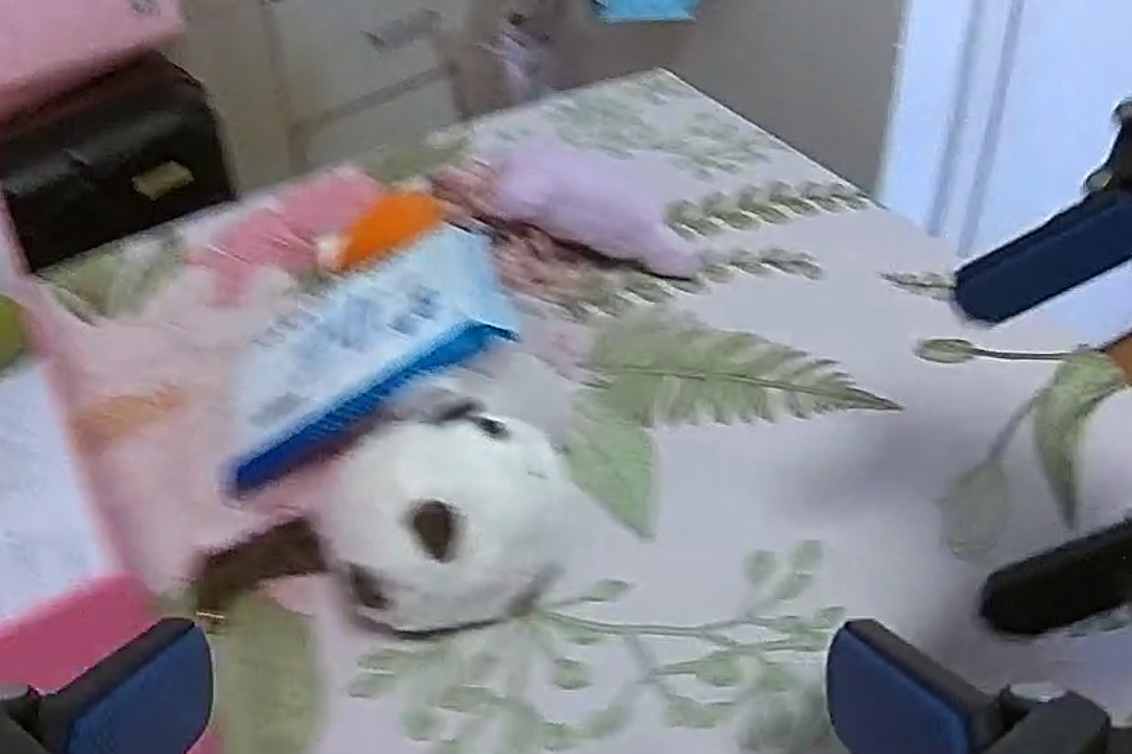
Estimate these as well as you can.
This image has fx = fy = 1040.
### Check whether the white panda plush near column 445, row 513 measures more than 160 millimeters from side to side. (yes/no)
No.

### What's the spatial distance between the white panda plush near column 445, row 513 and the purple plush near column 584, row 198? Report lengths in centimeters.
19.9 centimeters.

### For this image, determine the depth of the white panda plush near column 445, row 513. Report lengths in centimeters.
30.2 centimeters.

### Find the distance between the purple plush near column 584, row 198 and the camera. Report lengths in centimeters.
45.2 centimeters.

